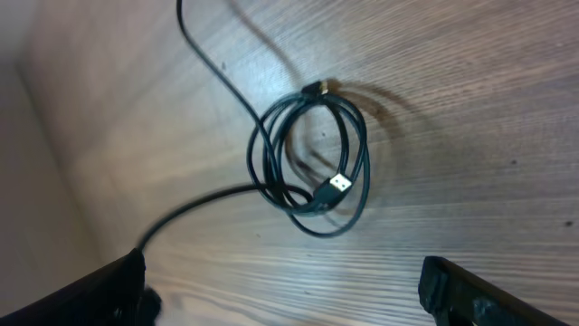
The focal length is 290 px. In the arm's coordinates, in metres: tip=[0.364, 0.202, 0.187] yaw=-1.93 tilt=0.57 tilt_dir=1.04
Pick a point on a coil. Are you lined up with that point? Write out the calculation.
Coil: pixel (312, 163)
Going straight down, the gripper lands at: (411, 140)
Offset right in the picture: about -0.096 m
Offset up in the picture: about -0.040 m
Picture right, in the arm's axes = (cos(yaw), sin(yaw)) = (cos(-1.93), sin(-1.93)) = (-0.352, -0.936)
Picture up, in the arm's axes = (-sin(yaw), cos(yaw)) = (0.936, -0.352)
Move = offset right * picture right + offset up * picture up = -0.096 * (-0.352, -0.936) + (-0.040) * (0.936, -0.352) = (-0.004, 0.104) m
Goal = tip + move = (0.364, 0.202) + (-0.004, 0.104) = (0.360, 0.306) m
Distance to move = sqrt((-0.004)^2 + 0.104^2) = 0.104 m
Lined up (within 0.02 m)? 0.104 >= 0.02, so no
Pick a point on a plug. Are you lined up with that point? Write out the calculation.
Plug: pixel (336, 185)
Going straight down, the gripper lands at: (411, 140)
Offset right in the picture: about -0.064 m
Offset up in the picture: about -0.055 m
Picture right, in the arm's axes = (cos(yaw), sin(yaw)) = (cos(-1.93), sin(-1.93)) = (-0.352, -0.936)
Picture up, in the arm's axes = (-sin(yaw), cos(yaw)) = (0.936, -0.352)
Move = offset right * picture right + offset up * picture up = -0.064 * (-0.352, -0.936) + (-0.055) * (0.936, -0.352) = (-0.029, 0.079) m
Goal = tip + move = (0.364, 0.202) + (-0.029, 0.079) = (0.335, 0.281) m
Distance to move = sqrt((-0.029)^2 + 0.079^2) = 0.084 m
Lined up (within 0.02 m)? 0.084 >= 0.02, so no
